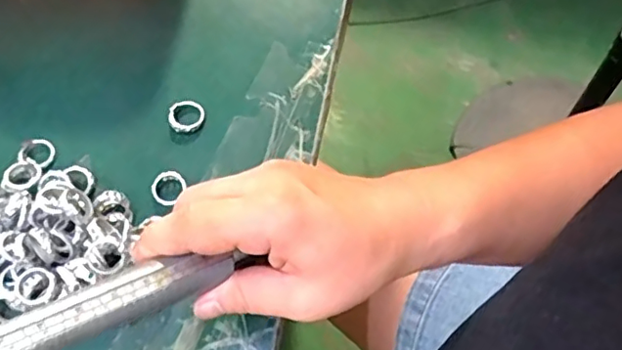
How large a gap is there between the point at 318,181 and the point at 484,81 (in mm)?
1060

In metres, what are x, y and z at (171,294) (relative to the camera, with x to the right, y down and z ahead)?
(-0.060, 0.052, 0.250)

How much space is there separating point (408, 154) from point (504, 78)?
25.5 cm

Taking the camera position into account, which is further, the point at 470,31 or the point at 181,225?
the point at 470,31

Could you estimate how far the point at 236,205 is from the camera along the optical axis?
24.1 centimetres

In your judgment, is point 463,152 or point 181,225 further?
point 463,152

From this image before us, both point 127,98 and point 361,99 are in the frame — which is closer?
point 127,98

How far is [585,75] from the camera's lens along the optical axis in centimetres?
128.8

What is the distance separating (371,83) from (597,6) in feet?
2.065

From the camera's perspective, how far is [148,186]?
0.358m

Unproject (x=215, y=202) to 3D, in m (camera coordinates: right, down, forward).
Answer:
(-0.040, 0.012, 0.246)

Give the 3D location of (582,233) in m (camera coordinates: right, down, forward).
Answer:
(0.113, 0.024, 0.242)

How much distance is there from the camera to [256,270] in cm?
26.5

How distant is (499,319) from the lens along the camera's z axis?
247 millimetres

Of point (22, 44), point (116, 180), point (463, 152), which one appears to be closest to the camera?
point (116, 180)

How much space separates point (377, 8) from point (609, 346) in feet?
4.204

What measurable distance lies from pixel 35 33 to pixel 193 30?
0.118 metres

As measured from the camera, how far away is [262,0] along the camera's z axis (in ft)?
1.340

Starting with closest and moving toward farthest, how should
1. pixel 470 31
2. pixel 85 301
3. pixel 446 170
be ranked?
pixel 85 301 < pixel 446 170 < pixel 470 31

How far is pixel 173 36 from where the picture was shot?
0.401 metres

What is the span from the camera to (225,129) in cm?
37.2

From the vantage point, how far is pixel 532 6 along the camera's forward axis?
1.262 meters

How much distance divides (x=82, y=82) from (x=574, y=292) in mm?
325
